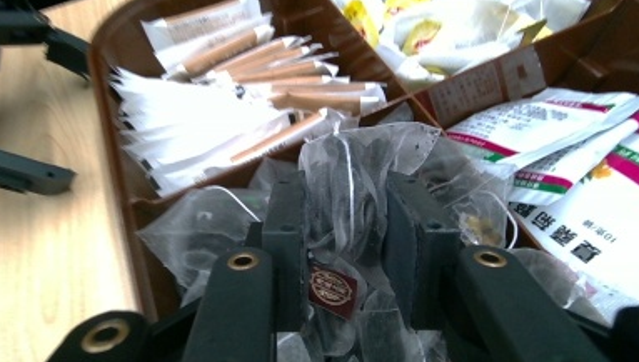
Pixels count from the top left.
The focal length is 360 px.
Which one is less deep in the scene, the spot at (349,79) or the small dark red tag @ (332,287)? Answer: The small dark red tag @ (332,287).
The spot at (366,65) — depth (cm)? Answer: Approximately 18.2cm.
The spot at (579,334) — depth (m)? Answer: Approximately 0.052m.
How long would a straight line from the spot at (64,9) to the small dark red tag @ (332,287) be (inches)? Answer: Approximately 13.5in.
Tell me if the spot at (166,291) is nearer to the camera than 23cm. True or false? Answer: True.
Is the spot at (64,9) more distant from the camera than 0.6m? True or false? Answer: False.
